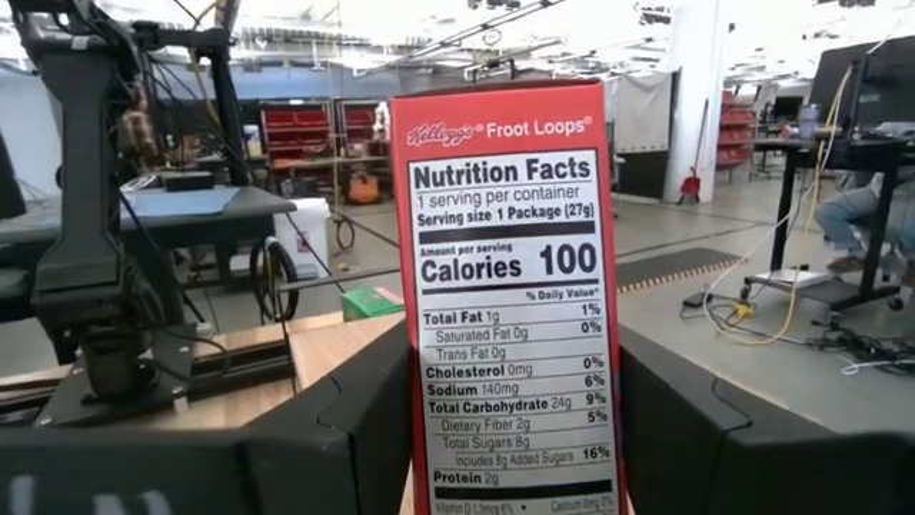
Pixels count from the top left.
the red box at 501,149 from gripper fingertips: 45 millimeters.
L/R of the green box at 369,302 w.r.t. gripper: Left.
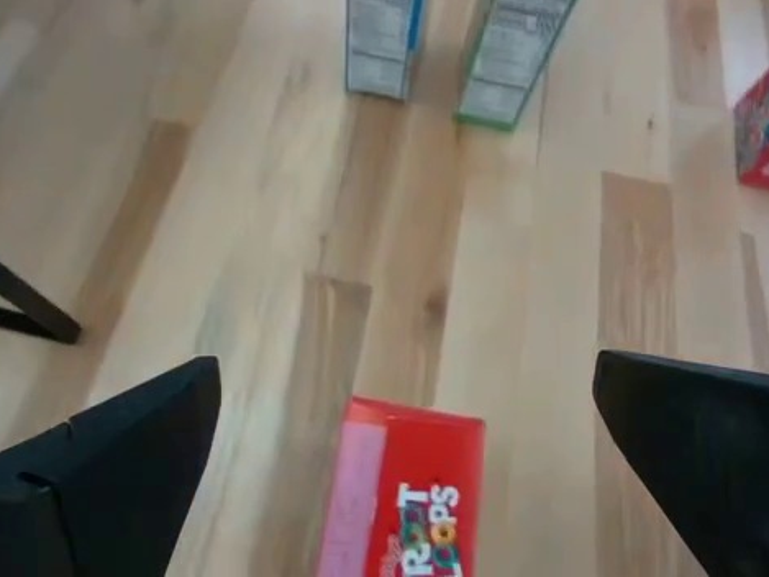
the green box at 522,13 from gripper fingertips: 254 millimeters.
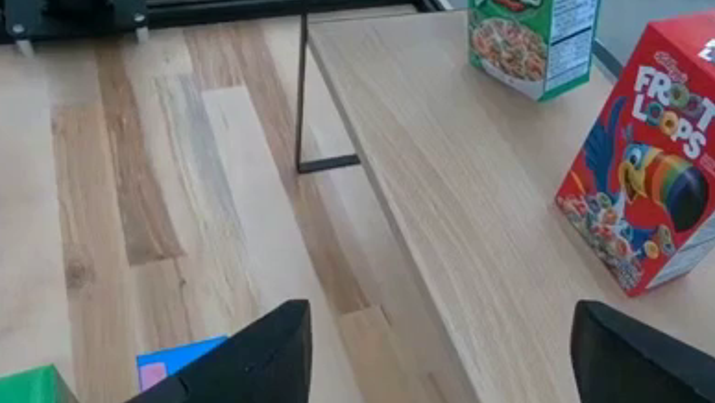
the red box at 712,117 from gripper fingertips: 185 millimeters.
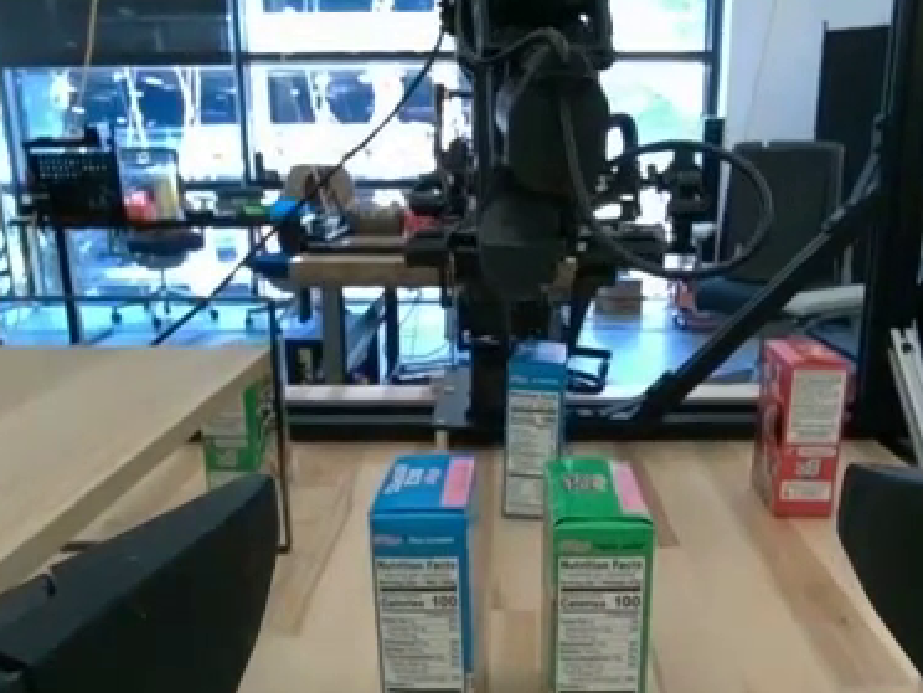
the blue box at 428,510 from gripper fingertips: 253 millimeters.
